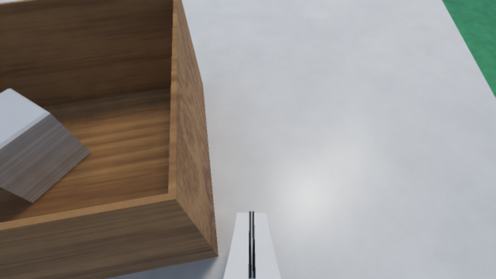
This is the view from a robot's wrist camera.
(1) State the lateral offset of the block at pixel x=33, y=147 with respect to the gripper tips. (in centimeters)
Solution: Left 12.9 cm.
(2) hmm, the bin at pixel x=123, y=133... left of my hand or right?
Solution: Left.
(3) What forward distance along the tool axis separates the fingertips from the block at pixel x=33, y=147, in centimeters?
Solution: 2.8 cm.
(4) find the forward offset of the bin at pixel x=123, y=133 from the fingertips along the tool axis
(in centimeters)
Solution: 7.4 cm.
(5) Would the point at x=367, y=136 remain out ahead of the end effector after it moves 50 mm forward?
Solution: Yes.
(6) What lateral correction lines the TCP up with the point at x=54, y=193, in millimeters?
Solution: Left 131 mm.
